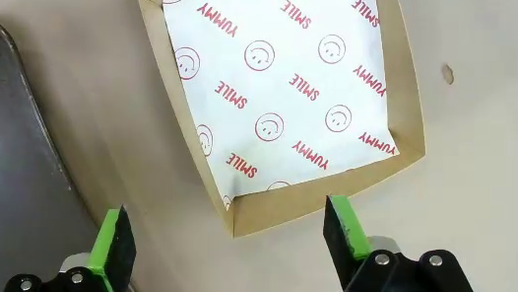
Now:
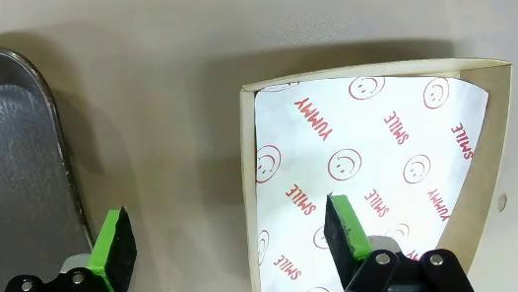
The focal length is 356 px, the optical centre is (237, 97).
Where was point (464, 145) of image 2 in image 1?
[368, 15]
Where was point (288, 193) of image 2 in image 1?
[217, 90]
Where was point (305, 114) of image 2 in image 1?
[210, 18]
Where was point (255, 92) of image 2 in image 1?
[160, 5]
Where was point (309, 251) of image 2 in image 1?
[257, 144]
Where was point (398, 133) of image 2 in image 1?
[299, 19]
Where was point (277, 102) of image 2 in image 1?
[181, 11]
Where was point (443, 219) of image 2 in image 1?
[381, 94]
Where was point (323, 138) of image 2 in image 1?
[232, 35]
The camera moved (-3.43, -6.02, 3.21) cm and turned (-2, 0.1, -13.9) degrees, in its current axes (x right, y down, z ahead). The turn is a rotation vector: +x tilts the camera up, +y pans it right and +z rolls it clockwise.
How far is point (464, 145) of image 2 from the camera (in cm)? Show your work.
Same point in image 1: (368, 15)
Lens distortion: too large to triangulate
Depth by eye ~ 16.6 cm
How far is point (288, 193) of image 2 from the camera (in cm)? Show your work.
Same point in image 1: (217, 90)
Lens distortion: small
Corrected for the turn = (217, 90) rotated by (2, -0.1, 13.9) degrees = (220, 73)
Shift in y = 73 - 193 = -120 px
Pixels from centre = 73 - 97 = -24 px
Depth = (focal length * move down - pixels from centre * move ahead) / shift = (356 * (-6.02) - (-24) * 3.21) / (-120) = (-2143.12 - (-77.04)) / (-120) = -2066.08 / (-120) = 17.2 cm
